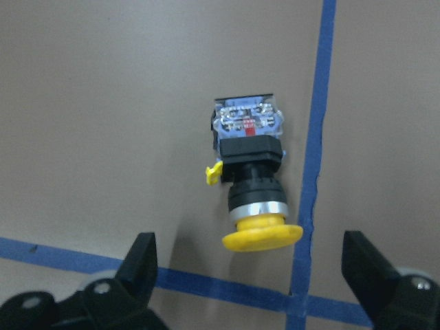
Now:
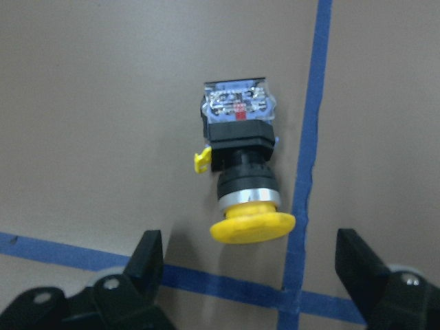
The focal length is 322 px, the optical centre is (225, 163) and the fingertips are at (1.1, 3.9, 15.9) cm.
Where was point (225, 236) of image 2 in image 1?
[236, 246]
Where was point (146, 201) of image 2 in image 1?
[158, 211]
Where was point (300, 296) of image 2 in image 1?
[307, 300]
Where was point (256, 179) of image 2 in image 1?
[265, 193]
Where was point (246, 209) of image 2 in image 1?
[257, 221]
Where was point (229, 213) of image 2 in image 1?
[240, 225]
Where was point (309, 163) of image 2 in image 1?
[314, 173]
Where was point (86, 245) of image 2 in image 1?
[104, 253]
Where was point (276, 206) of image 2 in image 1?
[284, 218]
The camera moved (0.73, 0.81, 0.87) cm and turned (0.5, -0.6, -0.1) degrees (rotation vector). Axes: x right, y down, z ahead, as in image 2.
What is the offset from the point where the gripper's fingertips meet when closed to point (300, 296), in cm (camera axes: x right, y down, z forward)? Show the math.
Same point in image 1: (307, 300)
Lens distortion: small, but the point shifts too little to triangulate reliably
Depth: about 15.8 cm
Right of the camera = (x - centre x) * depth / focal length = (300 - 225) * 15.8 / 322 = 3.7 cm
Down from the camera = (y - centre y) * depth / focal length = (296 - 163) * 15.8 / 322 = 6.5 cm
From the fingertips = (right, down, depth) - fingertips = (3.7, 6.5, 15.8) - (1.1, 3.9, 15.9) = (2.6, 2.6, -0.1) cm
Between the fingers? no
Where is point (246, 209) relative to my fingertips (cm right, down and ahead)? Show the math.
Same point in image 1: (257, 221)
Lens distortion: small
Without the rotation = (257, 221) rotated by (-0.5, 0.6, 0.1) degrees = (260, 224)
Shift in y = 224 - 209 = 15 px
Pixels from centre = 224 - 163 = 61 px
Depth = (focal length * move down - pixels from centre * move ahead) / shift = (322 * 0.81 - 61 * 0.87) / 15 = (260.82 - 53.07) / 15 = 207.75 / 15 = 13.8 cm
Right of the camera = (x - centre x) * depth / focal length = (246 - 225) * 13.8 / 322 = 0.9 cm
Down from the camera = (y - centre y) * depth / focal length = (209 - 163) * 13.8 / 322 = 2.0 cm
From the fingertips = (right, down, depth) - fingertips = (0.9, 2.0, 13.8) - (1.1, 3.9, 15.9) = (-0.2, -1.9, -2.1) cm
Between the fingers? no
